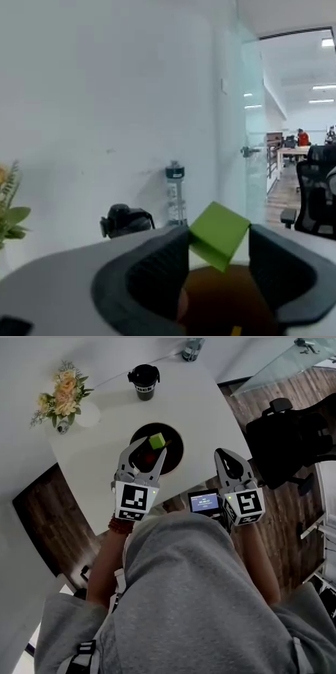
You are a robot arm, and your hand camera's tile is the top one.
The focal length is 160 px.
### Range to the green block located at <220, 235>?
98 mm

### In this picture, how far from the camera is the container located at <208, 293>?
197 mm

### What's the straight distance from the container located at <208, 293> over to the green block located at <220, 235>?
163 mm

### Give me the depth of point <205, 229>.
102 mm

